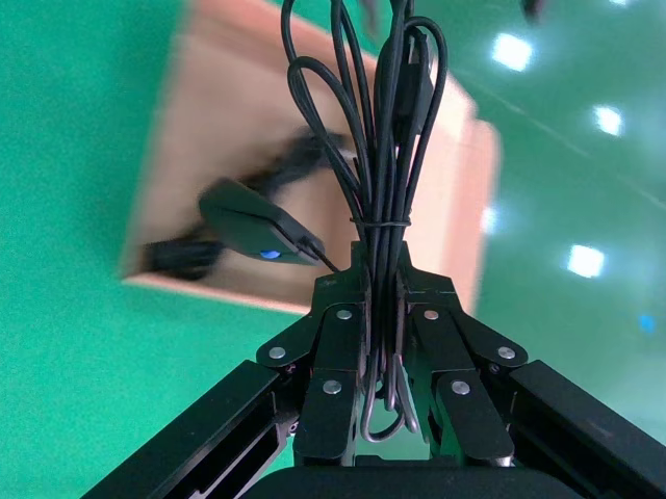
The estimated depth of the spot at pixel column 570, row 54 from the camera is 26.4 inches.
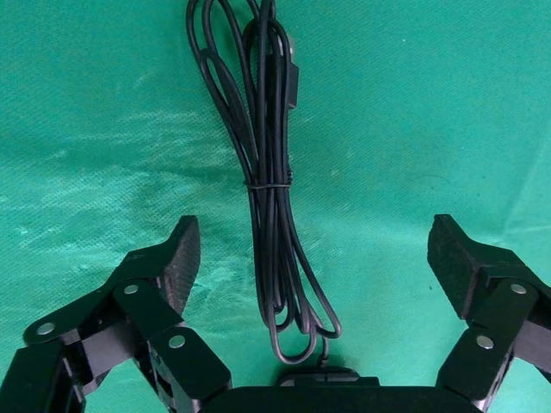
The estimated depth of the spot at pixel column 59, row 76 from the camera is 5.7 inches.
